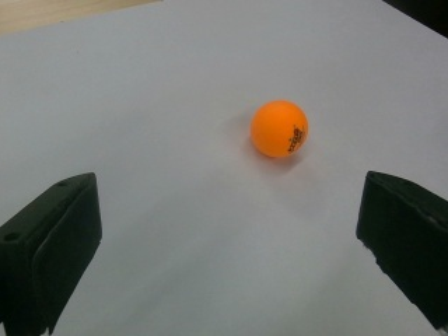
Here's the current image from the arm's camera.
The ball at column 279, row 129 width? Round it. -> 4 cm
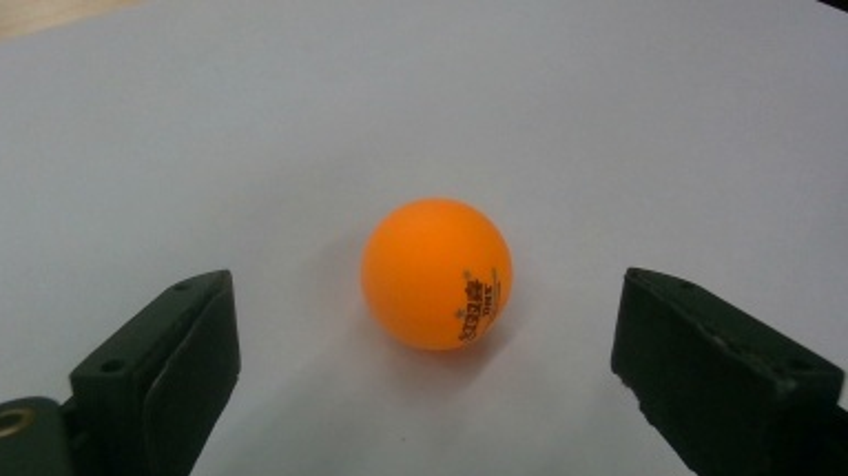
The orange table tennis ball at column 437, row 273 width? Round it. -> 4 cm
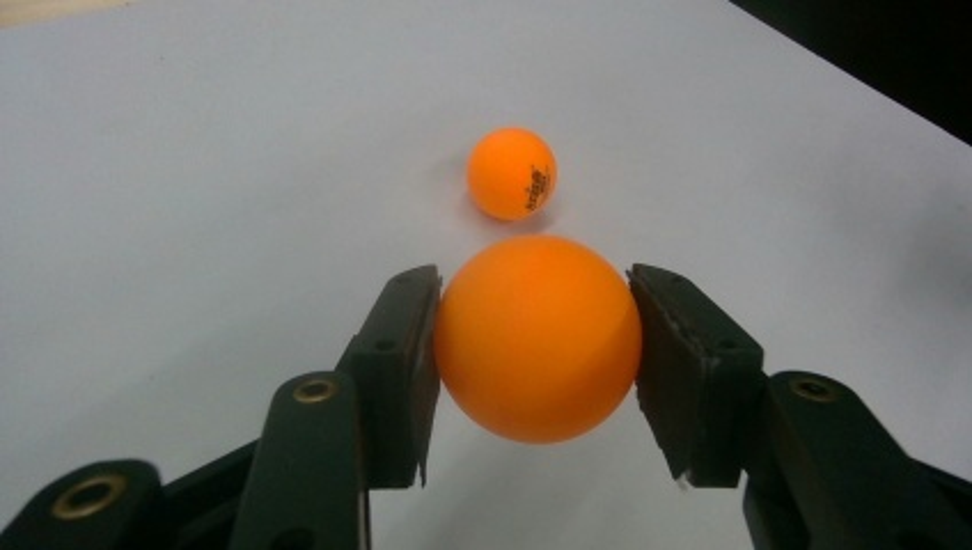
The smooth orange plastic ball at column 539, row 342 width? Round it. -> 4 cm
